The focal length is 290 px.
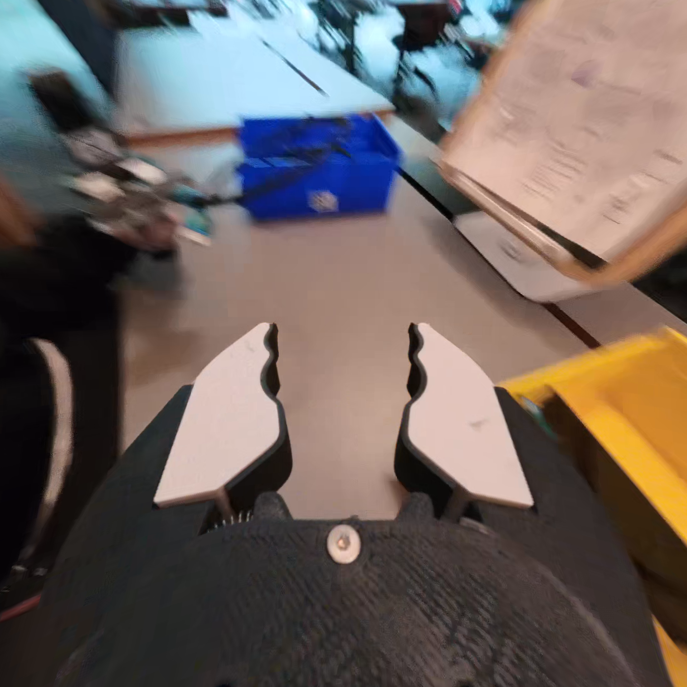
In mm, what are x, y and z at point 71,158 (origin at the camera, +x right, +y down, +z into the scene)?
(-2082, -1416, 2205)

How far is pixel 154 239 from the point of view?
1.216ft

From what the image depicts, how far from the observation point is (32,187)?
1.978 meters

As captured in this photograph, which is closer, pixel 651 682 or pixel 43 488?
pixel 651 682

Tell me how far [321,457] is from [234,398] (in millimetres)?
240

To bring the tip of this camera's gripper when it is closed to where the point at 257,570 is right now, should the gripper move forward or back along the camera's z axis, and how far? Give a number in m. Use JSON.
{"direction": "back", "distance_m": 0.098}

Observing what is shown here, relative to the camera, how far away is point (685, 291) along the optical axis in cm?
150.9

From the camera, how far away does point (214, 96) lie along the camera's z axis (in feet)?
2.883

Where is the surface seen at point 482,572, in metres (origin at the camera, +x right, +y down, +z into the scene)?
(0.023, 0.037, 0.047)

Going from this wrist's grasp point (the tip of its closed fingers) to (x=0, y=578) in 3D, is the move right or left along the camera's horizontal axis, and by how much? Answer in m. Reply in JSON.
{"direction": "left", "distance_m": 0.333}

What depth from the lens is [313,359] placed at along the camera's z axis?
1.221 feet

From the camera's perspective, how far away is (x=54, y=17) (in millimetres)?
838

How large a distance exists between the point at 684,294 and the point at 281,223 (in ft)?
6.951

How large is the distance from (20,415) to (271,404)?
40.3 centimetres

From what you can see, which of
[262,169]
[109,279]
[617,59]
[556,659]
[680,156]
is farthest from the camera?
[262,169]

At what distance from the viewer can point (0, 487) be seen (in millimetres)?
274

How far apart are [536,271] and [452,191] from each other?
0.277 metres

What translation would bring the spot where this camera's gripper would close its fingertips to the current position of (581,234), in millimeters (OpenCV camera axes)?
(279, -120, 193)

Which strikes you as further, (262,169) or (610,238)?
(262,169)

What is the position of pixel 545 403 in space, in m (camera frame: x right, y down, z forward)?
(0.196, 0.058, 0.281)

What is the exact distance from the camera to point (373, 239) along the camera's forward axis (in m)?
0.525

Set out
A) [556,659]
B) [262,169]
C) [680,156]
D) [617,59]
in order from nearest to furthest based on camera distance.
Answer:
[556,659] < [680,156] < [617,59] < [262,169]

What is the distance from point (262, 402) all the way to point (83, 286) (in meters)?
0.480

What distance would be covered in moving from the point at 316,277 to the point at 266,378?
386mm

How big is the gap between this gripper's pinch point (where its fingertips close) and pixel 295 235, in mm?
431

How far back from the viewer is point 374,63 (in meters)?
3.833

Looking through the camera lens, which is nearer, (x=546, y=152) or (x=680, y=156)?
(x=680, y=156)
